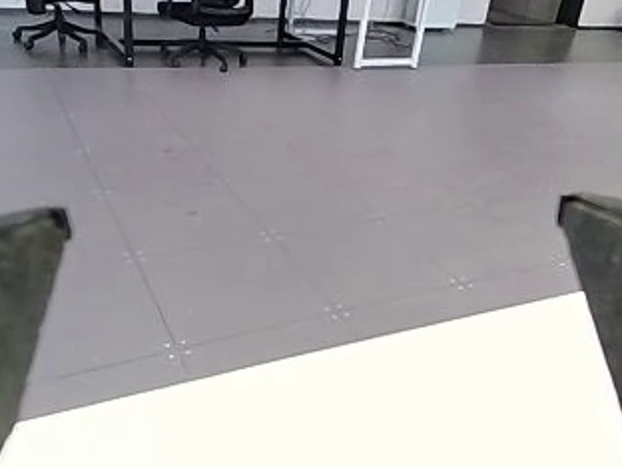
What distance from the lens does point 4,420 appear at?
0.264 feet

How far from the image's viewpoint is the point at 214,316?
5.514 feet

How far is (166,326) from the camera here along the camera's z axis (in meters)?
1.609

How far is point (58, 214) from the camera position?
9.5 centimetres
